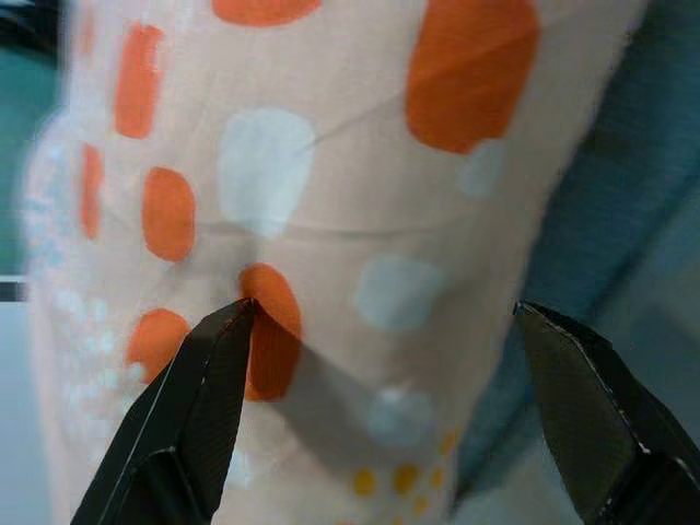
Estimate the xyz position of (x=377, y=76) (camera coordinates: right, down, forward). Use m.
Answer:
(0.005, -0.032, 0.077)

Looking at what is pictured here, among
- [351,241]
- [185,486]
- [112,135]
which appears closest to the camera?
[185,486]

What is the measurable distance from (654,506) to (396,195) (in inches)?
2.59

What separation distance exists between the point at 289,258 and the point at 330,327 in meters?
0.018

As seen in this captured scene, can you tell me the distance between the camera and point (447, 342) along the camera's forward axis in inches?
3.98

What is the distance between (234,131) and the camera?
9.5 cm

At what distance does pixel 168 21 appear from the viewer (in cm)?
10.1

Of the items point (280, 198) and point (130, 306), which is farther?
point (130, 306)

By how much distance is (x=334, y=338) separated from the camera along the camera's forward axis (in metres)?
0.098

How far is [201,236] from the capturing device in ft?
0.353

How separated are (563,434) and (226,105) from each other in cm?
9.7

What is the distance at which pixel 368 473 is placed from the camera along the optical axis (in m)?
0.112

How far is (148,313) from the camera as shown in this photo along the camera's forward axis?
125mm

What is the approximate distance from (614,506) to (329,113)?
8.4cm

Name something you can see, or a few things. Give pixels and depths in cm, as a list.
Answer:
- patterned cloth (327,163): 8.7 cm

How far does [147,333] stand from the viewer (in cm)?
12.4

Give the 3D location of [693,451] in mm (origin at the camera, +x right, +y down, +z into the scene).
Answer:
(51, 28, 65)

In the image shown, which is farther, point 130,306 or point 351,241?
point 130,306
